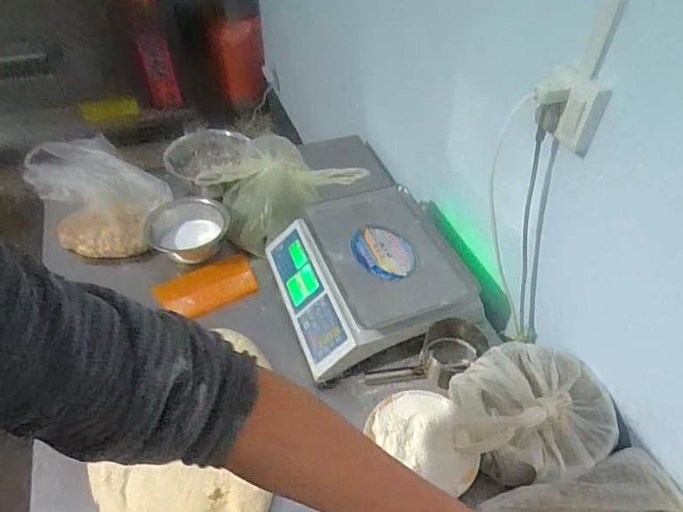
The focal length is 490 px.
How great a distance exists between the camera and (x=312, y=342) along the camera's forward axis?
85.5 centimetres

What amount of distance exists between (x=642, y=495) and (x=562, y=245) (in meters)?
0.397

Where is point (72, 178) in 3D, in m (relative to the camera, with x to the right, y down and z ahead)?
(-0.611, -0.176, 1.153)

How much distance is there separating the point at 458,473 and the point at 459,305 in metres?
0.281

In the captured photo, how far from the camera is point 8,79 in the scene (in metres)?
1.980

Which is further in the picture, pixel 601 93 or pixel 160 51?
pixel 160 51

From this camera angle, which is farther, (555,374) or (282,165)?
(282,165)

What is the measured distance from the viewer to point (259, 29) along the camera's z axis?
7.446 ft

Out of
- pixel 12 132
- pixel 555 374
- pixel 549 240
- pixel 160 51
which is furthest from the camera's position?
pixel 160 51

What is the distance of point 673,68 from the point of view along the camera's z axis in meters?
0.596

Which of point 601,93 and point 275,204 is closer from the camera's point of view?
point 601,93

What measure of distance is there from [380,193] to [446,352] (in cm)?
36.3

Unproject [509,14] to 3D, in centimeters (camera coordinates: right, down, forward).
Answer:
(18.9, -27.1, 54.9)

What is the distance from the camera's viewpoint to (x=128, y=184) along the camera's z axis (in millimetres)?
1171

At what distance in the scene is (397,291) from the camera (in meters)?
0.860

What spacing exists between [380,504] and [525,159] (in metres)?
0.525

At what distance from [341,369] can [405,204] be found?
377mm

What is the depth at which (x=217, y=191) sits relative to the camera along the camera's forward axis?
3.757 feet

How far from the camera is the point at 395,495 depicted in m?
0.440

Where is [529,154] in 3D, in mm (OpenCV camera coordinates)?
(277, -149, 709)

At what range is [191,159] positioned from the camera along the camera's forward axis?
1.220 meters

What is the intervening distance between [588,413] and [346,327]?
392 millimetres

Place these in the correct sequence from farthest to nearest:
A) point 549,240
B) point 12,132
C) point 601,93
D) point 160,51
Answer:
point 160,51 > point 12,132 > point 549,240 > point 601,93
